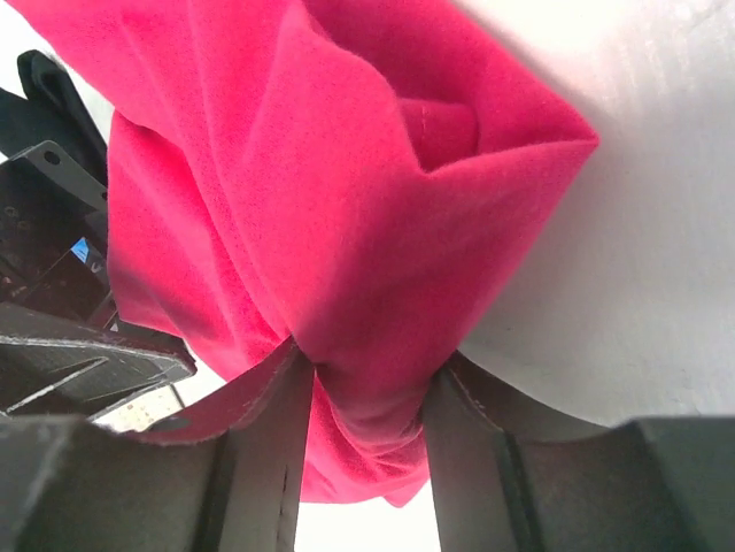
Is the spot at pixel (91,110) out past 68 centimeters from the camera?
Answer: No.
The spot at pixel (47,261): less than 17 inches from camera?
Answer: Yes.
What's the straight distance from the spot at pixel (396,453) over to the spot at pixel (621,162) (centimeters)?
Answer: 11.0 centimeters.
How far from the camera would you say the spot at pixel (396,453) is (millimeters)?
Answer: 149 millimeters.
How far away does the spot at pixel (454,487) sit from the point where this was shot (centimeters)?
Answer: 8.5 centimeters.
